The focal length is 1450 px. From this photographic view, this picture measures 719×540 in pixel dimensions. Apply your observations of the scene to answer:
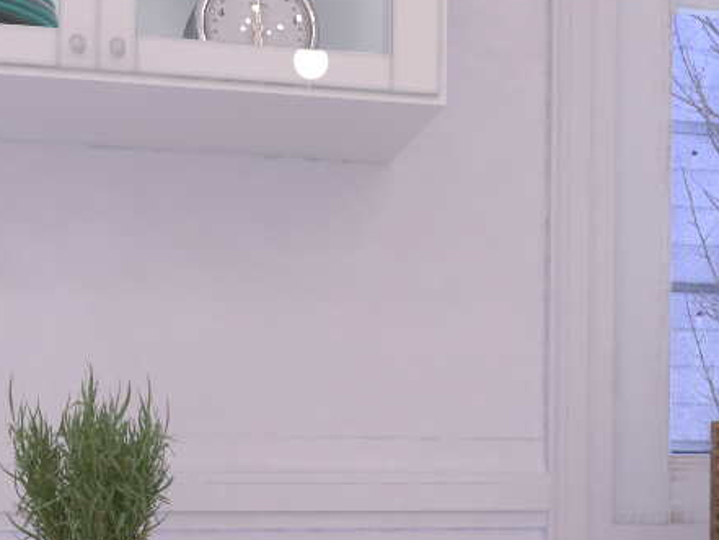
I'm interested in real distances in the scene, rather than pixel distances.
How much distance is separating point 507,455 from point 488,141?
477 millimetres

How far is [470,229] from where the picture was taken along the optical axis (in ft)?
7.16

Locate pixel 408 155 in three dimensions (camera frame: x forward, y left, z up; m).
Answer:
(2.18, -0.07, 0.17)

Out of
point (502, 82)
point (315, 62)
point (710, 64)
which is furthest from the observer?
point (710, 64)

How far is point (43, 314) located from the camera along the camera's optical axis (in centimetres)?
207

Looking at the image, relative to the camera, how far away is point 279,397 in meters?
2.11

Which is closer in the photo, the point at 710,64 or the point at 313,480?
the point at 313,480

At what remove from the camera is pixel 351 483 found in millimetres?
2090

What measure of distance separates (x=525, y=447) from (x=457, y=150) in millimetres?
458

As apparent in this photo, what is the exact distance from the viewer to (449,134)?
7.20 ft

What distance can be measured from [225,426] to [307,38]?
2.00 ft

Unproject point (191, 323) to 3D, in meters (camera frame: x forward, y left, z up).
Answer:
(2.10, 0.24, -0.08)

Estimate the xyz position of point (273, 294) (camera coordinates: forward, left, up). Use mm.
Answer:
(2125, 124, -37)

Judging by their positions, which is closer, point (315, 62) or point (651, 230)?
point (315, 62)

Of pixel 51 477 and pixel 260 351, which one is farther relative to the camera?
pixel 260 351

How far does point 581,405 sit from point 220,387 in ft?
1.77

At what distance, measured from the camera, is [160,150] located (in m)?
2.12

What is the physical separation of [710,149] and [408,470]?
13.3 feet

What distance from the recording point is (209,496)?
6.74 feet

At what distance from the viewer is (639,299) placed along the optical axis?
2.25 meters

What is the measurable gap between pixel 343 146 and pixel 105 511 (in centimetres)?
71

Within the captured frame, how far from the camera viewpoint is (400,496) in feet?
6.88

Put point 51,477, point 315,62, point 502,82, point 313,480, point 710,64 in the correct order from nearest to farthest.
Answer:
point 51,477, point 315,62, point 313,480, point 502,82, point 710,64
